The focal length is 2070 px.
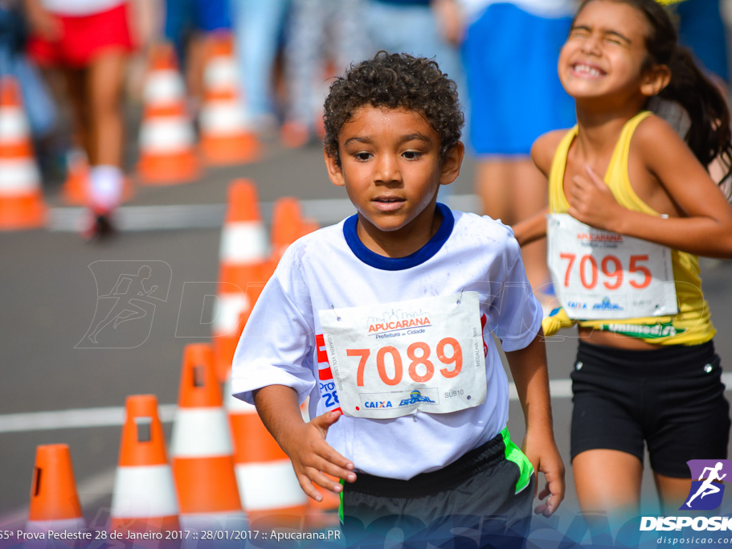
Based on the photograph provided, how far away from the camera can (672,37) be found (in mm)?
6535

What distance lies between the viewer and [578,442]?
622 centimetres

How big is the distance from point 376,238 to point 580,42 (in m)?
1.81

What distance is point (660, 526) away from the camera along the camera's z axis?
5.45 m

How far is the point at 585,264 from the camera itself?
6.24m

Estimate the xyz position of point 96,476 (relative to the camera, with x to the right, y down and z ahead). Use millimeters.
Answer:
(-1111, 830, 8517)

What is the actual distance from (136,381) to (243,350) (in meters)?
5.79

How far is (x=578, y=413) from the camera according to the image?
6342 mm

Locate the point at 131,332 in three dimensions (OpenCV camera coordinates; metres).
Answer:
(-0.60, 0.15, 5.29)

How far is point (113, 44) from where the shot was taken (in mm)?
15860

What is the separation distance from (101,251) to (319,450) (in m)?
11.0

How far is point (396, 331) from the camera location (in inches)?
187

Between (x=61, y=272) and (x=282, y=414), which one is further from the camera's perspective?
(x=61, y=272)

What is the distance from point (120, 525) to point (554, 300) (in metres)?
1.66

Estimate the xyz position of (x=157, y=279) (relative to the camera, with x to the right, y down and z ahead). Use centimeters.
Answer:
(-54, 1, 532)

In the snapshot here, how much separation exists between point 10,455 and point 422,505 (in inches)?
176

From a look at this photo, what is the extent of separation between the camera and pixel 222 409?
708cm

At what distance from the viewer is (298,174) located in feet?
65.2

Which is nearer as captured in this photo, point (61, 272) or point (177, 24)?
point (61, 272)

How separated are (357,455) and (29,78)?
1573 centimetres

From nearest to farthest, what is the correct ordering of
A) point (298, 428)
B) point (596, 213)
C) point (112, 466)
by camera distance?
point (298, 428) < point (596, 213) < point (112, 466)

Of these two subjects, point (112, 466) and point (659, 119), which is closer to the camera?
point (659, 119)

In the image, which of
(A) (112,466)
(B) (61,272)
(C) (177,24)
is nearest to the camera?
(A) (112,466)
